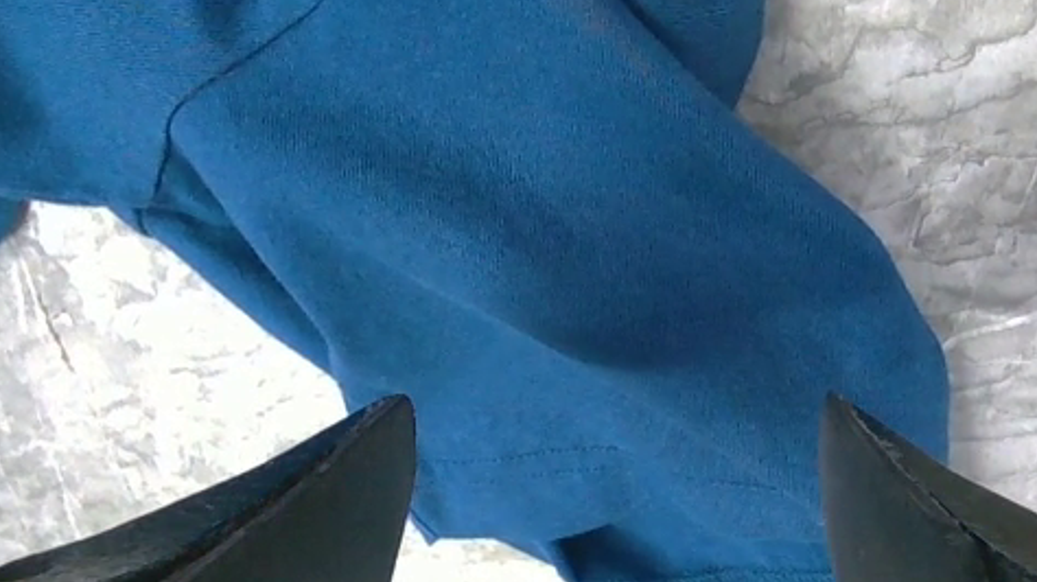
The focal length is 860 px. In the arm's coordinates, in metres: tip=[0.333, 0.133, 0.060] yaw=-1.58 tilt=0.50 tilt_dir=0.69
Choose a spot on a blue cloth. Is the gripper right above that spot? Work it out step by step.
Blue cloth: pixel (399, 53)
Where the gripper would land: (650, 360)
Gap right in the picture ~ -0.041 m
Gap up in the picture ~ 0.058 m
Picture right, in the arm's axes = (cos(yaw), sin(yaw)) = (cos(-1.58), sin(-1.58)) = (-0.009, -1.000)
Picture up, in the arm's axes = (-sin(yaw), cos(yaw)) = (1.000, -0.009)
Move = gap right * picture right + gap up * picture up = -0.041 * (-0.009, -1.000) + 0.058 * (1.000, -0.009) = (0.058, 0.040) m
New position = tip + move = (0.333, 0.133) + (0.058, 0.040) = (0.391, 0.173) m
Distance to move = sqrt(0.058**2 + 0.040**2) = 0.070 m
Lined up (within 0.02 m)? 0.070 >= 0.02, so no
